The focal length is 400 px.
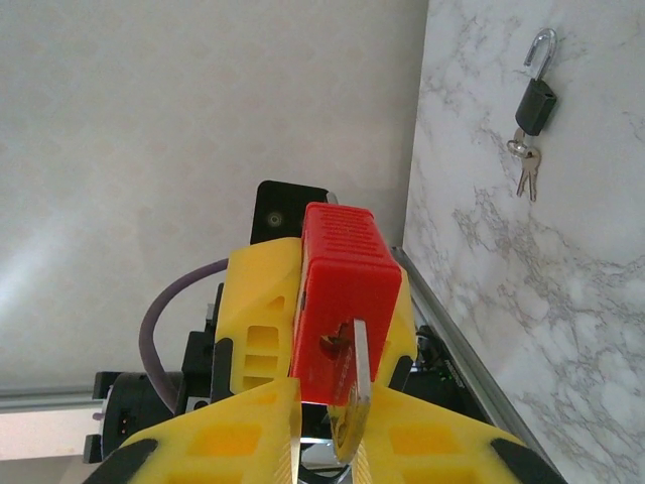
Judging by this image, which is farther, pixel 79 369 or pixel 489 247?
pixel 79 369

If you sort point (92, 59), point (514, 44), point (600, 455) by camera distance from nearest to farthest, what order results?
point (600, 455) → point (514, 44) → point (92, 59)

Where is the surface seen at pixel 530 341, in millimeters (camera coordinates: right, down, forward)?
(161, 74, 305)

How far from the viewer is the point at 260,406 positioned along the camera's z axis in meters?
0.08

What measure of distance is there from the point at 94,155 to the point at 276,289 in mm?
595

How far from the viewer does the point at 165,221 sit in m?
0.65

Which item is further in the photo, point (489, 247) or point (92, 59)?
point (92, 59)

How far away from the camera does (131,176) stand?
2.004ft

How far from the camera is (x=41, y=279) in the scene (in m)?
0.66

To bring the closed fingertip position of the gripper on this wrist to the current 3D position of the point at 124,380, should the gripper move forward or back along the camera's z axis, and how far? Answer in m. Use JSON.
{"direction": "forward", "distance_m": 0.139}

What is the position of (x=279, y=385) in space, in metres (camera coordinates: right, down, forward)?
(-0.009, 0.030, 0.085)

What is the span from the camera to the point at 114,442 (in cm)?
20.9

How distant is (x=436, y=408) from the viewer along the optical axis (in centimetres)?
7.4

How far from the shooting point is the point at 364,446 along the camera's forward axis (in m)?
0.06

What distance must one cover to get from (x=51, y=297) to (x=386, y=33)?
697 millimetres

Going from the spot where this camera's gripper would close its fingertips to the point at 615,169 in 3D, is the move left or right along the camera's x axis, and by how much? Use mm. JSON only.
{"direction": "right", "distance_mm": 166}

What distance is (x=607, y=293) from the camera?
231mm

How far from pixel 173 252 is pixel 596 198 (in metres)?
0.60

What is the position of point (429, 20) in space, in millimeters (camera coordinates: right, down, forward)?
(135, -282, 495)

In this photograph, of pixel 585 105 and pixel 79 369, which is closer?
pixel 585 105

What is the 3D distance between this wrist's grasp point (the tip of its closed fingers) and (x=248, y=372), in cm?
4.8

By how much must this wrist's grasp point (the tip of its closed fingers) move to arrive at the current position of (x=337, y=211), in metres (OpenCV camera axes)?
(0.004, -0.046, 0.025)

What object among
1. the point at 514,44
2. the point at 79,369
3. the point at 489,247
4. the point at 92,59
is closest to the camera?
the point at 514,44

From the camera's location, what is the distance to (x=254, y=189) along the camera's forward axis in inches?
25.30

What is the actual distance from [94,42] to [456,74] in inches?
18.72

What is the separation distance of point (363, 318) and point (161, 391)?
0.424 feet

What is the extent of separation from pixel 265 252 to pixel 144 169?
557mm
